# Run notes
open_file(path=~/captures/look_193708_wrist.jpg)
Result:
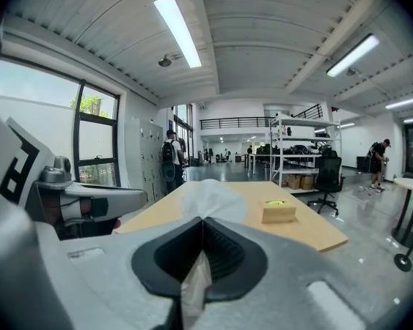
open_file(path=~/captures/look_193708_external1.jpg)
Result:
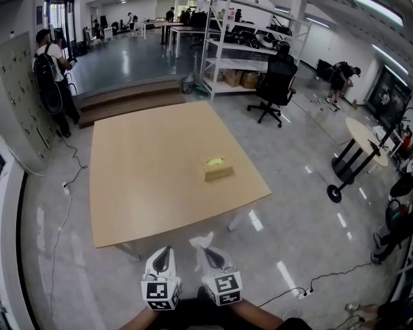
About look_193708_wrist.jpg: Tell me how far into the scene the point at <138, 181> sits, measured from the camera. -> 1.98 m
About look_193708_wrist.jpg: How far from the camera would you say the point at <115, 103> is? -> 1.86 m
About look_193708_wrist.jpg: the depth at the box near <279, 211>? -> 0.42 m
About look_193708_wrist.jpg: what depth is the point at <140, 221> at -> 0.49 m
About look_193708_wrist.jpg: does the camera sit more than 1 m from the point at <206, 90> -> yes
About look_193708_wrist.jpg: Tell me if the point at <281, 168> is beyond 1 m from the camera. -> yes
